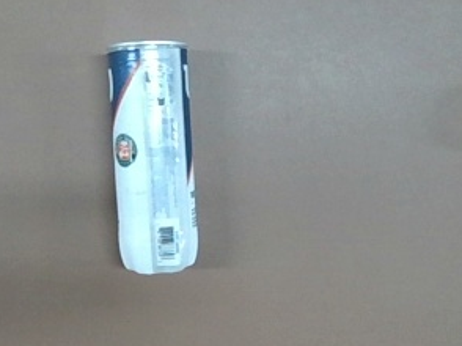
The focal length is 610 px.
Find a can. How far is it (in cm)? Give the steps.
Pixel: (148, 69)
Endpoints: (146, 40), (160, 273)
Span in the image = √((160 − 146)² + (273 − 40)²) = 233 px
Actual span ≈ 20.9 cm
Distance from the camera = focal length × actual span ÷ span in the image = 610 × 20.9 ÷ 233 = 54.7 cm
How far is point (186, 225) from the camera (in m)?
0.562
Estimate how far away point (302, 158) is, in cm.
60.7
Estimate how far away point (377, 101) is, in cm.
59.7
